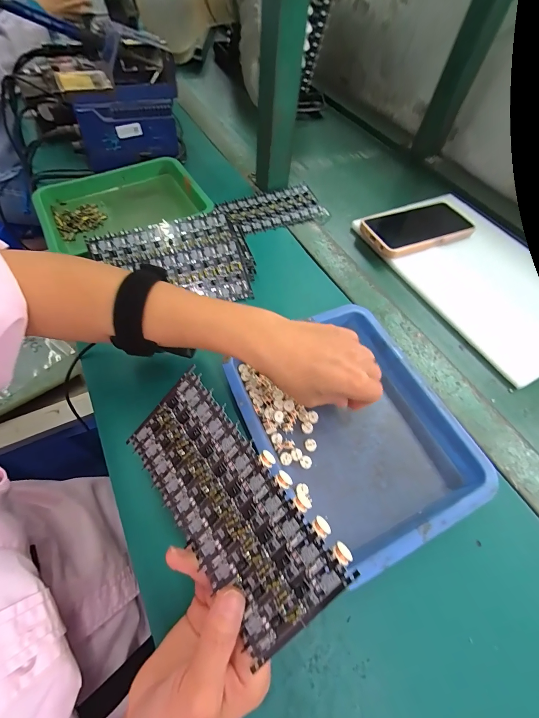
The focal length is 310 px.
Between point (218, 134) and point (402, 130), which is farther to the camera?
point (402, 130)

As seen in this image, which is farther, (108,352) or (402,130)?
(402,130)

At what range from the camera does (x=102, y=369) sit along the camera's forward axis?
1.079 ft

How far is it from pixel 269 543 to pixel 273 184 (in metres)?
0.505

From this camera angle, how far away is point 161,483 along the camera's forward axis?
219mm

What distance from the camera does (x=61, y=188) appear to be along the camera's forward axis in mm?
464

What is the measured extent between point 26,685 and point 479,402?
0.396m

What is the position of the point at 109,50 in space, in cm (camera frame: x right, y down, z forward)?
(-23.0, -44.5, 44.7)

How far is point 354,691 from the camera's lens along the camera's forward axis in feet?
0.670

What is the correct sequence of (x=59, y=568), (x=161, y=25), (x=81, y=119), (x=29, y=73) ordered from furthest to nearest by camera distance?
(x=161, y=25) → (x=29, y=73) → (x=81, y=119) → (x=59, y=568)

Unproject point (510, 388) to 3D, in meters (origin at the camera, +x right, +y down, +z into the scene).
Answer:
(0.267, 0.033, 0.345)

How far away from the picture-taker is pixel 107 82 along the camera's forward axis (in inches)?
18.27

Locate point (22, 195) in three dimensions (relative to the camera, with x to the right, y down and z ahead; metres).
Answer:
(-0.661, -0.438, 0.830)

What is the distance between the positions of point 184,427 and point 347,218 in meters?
0.441

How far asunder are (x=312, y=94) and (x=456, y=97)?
328 millimetres

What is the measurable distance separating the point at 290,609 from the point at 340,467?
0.126 metres

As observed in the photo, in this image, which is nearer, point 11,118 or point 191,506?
point 191,506

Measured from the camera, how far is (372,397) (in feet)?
0.803

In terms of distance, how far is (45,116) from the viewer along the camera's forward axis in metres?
0.535

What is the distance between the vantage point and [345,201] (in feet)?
1.901

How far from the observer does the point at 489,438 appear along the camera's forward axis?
300mm

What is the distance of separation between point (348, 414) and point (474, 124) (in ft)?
2.286

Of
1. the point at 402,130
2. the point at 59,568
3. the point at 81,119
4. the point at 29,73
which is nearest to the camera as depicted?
the point at 59,568
